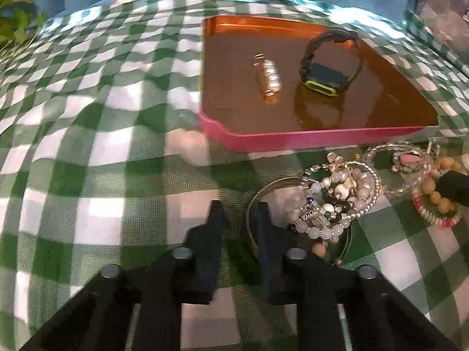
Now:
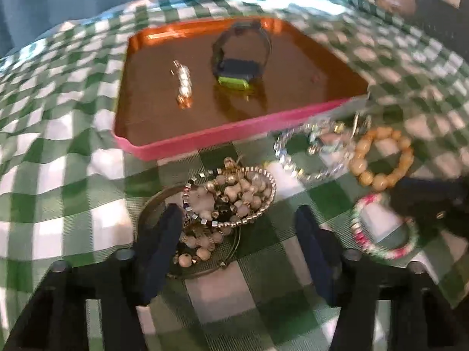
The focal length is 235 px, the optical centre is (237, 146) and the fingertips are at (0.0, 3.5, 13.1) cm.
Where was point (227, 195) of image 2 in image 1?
[340, 193]
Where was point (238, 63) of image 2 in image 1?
[326, 69]
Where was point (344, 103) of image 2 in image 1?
[421, 129]
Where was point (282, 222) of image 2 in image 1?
[374, 234]
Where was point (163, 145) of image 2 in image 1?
[257, 137]
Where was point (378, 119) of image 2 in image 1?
[443, 149]
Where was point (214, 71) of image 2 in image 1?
[302, 73]
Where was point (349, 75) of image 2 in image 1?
[422, 103]
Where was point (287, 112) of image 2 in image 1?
[374, 128]
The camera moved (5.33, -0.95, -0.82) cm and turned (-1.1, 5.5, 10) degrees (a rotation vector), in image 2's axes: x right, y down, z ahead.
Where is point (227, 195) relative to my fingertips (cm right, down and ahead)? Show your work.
Same point in image 1: (340, 193)
Lens distortion: large, but it has little effect on this depth
Corrected for the turn = (340, 193) rotated by (1.1, -5.5, -10) degrees = (320, 171)
Parallax in x = 320 - 227 = 93 px
Pixels from centre = 320 - 237 = 83 px
Depth = (focal length * move right - pixels from centre * move ahead) / parallax = (235 * 5.33 - 83 * (-0.82)) / 93 = (1252.55 - (-68.06)) / 93 = 1320.61 / 93 = 14.2 cm
Right of the camera = (x - centre x) * depth / focal length = (227 - 237) * 14.2 / 235 = -0.6 cm
Down from the camera = (y - centre y) * depth / focal length = (195 - 146) * 14.2 / 235 = 3.0 cm
From the fingertips = (right, down, depth) - fingertips = (-0.6, 3.0, 14.2) - (0.0, 3.5, 13.1) = (-0.6, -0.5, 1.1) cm
If I closed now, would that point be between the fingertips? maybe
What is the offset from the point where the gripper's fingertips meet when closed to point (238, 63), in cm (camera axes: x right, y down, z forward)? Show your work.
Same point in image 1: (326, 69)
Lens distortion: too large to triangulate
Estimated depth ≈ 23.8 cm
Right of the camera ≈ 0.1 cm
Down from the camera ≈ -8.9 cm
From the fingertips = (right, down, depth) - fingertips = (0.1, -8.9, 23.8) - (0.0, 3.5, 13.1) = (0.1, -12.4, 10.7) cm
If I closed now, would that point be between the fingertips? no
